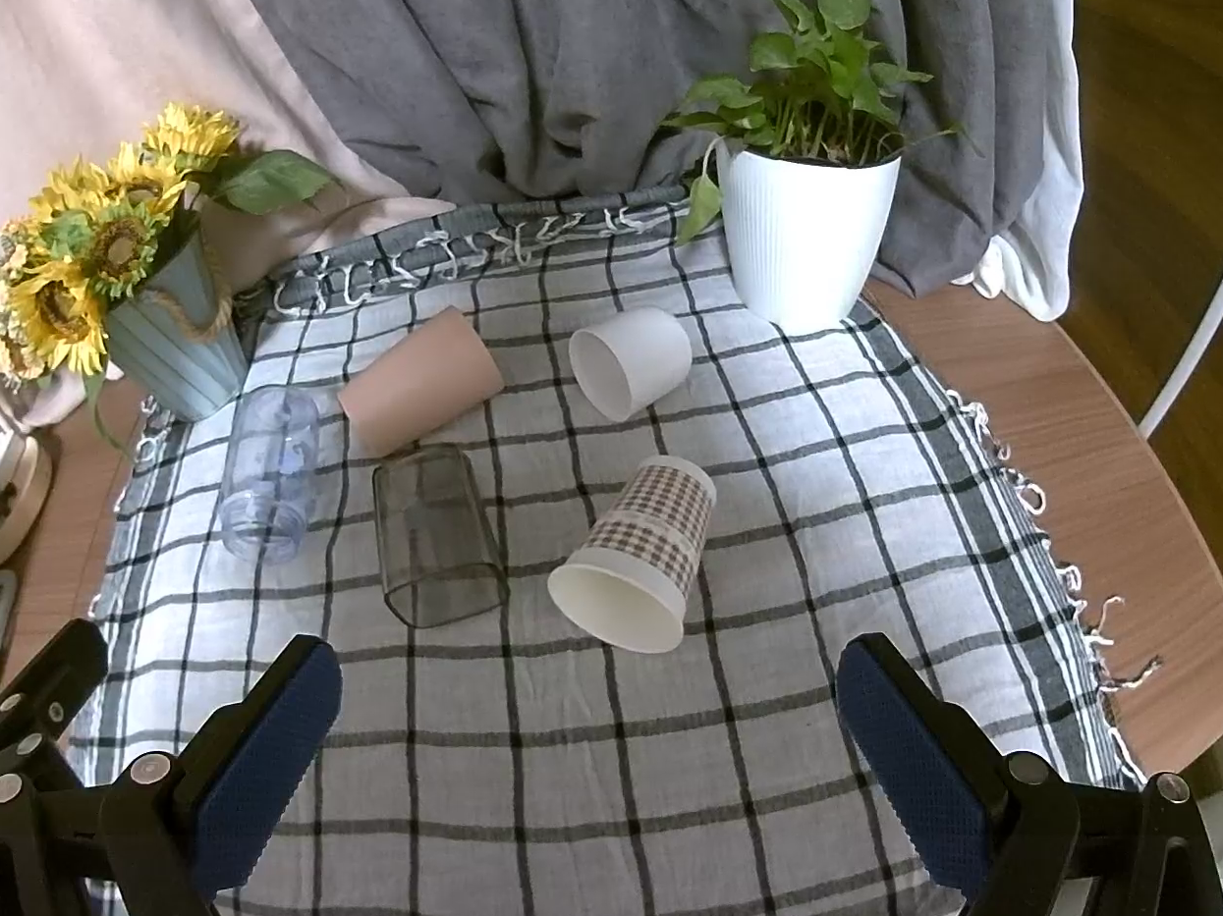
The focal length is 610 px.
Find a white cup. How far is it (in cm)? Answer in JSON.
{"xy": [630, 360], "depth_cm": 38.3}
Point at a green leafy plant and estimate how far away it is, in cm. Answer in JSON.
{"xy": [821, 98], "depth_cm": 35.2}
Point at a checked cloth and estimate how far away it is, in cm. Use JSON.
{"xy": [542, 816], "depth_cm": 27.2}
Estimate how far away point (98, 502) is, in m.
0.461
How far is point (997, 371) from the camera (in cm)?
42.3
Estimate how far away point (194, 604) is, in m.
0.371
